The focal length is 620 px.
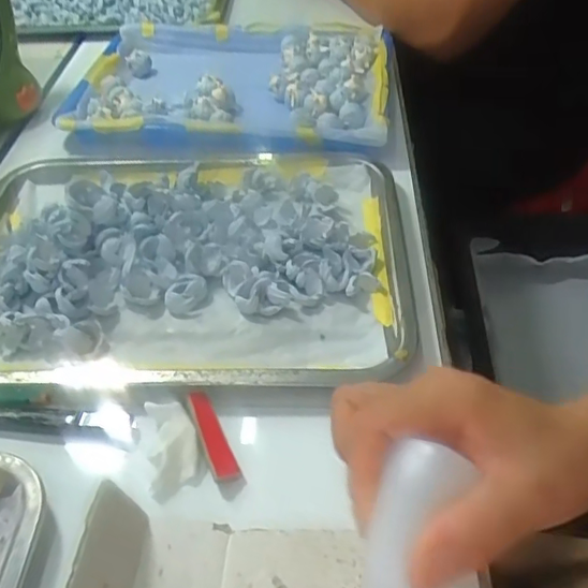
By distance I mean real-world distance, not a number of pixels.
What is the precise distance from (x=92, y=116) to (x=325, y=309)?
1.164 feet

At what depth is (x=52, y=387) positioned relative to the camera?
40.6 cm

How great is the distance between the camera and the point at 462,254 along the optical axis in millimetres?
781

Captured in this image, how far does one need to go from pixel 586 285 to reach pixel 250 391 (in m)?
0.59

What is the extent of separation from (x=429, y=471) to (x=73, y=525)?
8.80 inches

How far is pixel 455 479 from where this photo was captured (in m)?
0.23

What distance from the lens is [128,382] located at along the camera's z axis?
0.41 meters

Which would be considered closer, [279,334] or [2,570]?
[2,570]

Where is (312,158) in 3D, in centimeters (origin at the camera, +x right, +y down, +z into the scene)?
(1.7, -12.5, 57.3)

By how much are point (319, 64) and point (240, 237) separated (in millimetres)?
294

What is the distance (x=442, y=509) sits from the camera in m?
0.22

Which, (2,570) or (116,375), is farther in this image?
(116,375)

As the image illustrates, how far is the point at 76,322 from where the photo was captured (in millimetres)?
441

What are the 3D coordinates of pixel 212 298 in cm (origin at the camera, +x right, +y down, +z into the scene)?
(-6.0, 0.4, 45.9)

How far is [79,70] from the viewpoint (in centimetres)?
71.6

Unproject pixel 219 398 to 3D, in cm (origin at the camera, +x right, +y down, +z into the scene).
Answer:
(-4.7, 6.6, 39.4)

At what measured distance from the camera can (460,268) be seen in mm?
781

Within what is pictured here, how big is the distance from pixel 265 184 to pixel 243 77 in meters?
0.19

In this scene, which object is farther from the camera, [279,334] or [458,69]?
[458,69]

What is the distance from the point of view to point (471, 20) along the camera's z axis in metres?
0.85

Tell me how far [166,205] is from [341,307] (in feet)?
0.56

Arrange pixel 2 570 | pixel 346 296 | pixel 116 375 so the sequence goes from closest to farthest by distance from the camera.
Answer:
pixel 2 570
pixel 116 375
pixel 346 296

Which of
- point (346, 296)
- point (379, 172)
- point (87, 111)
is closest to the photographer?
point (346, 296)
